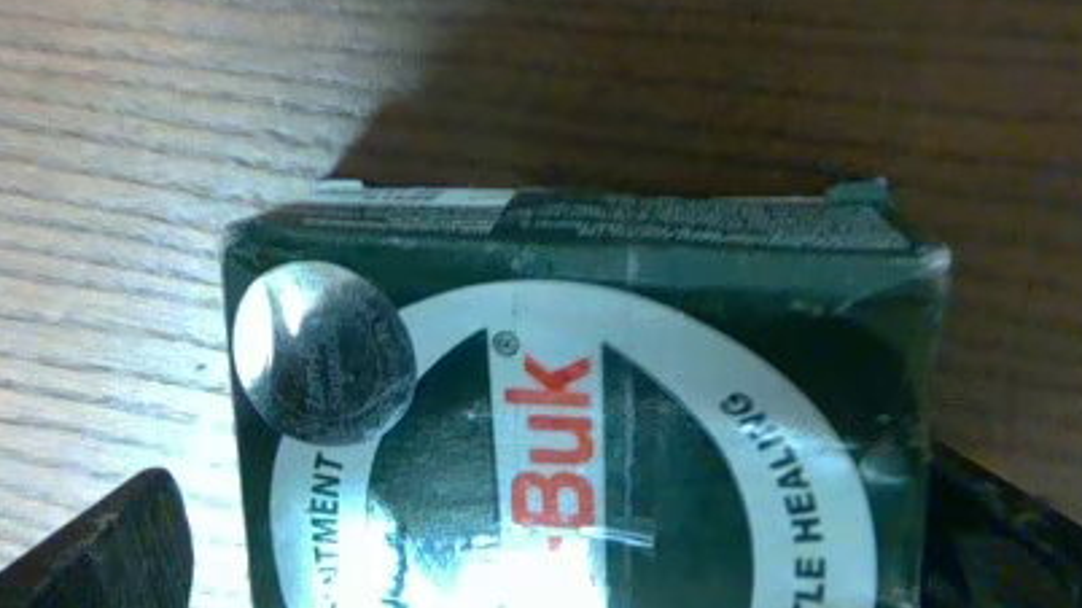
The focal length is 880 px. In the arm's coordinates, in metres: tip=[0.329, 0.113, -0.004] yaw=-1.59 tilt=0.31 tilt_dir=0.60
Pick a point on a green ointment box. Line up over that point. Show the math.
Green ointment box: pixel (615, 517)
Spot straight below the gripper: (501, 526)
Gap right in the image ≈ 0.014 m
Gap up in the image ≈ 0.010 m
Image right, in the arm's axes = (cos(yaw), sin(yaw)) = (cos(-1.59), sin(-1.59)) = (-0.019, -1.000)
Image up, in the arm's axes = (-sin(yaw), cos(yaw)) = (1.000, -0.019)
Move = gap right × image right + gap up × image up = 0.014 × (-0.019, -1.000) + 0.010 × (1.000, -0.019) = (0.010, -0.014) m
Target = tip + move = (0.329, 0.113) + (0.010, -0.014) = (0.339, 0.099) m
Distance to move = √(0.010² + (-0.014)²) = 0.017 m
Lined up already (within 0.02 m)? 0.017 < 0.02, so yes
